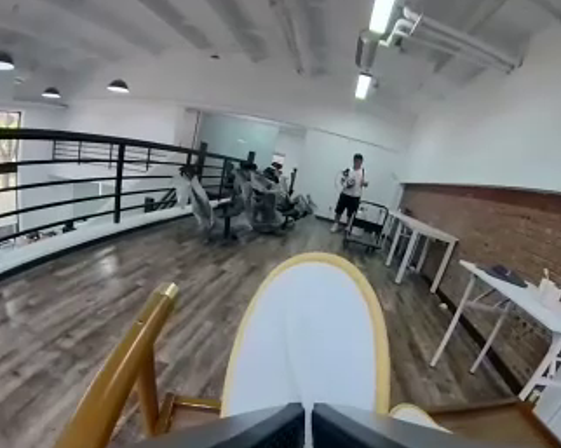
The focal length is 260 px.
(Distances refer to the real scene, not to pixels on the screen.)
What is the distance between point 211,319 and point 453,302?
8.431 ft

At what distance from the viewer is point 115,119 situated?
5.42m

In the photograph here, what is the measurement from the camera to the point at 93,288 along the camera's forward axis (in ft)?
5.19

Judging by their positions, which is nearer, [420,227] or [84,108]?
[420,227]

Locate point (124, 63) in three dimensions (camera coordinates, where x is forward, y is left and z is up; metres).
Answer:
(5.133, 3.374, 3.598)

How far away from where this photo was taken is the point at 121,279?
1778mm

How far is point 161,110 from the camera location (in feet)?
18.12

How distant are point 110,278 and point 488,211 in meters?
3.52

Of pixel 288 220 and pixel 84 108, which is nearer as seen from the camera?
pixel 288 220

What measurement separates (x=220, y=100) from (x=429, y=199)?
4.67 metres

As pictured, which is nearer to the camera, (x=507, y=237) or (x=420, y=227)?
(x=507, y=237)

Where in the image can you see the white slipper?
[305,340]

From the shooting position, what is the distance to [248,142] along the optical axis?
19.813 feet

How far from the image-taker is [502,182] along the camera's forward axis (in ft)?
6.62

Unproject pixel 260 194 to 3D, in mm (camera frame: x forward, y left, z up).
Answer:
(3598, 269, 402)

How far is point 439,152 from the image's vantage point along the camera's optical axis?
3.76 metres

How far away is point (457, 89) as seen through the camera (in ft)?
11.75

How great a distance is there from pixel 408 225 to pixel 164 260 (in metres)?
2.82
